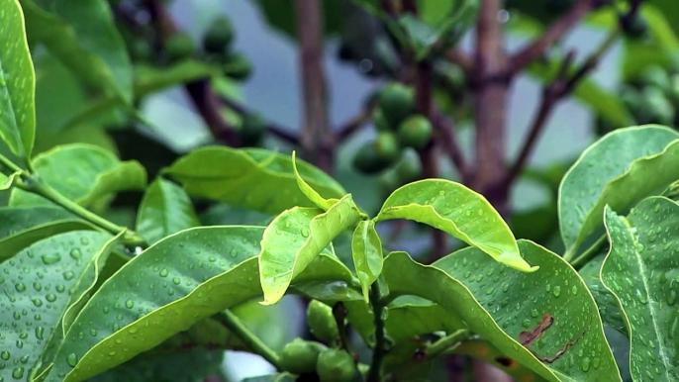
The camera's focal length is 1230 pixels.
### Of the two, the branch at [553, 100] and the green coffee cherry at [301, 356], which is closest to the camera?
the green coffee cherry

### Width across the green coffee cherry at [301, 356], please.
1.1 centimeters

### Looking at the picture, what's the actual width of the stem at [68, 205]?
0.3 centimeters

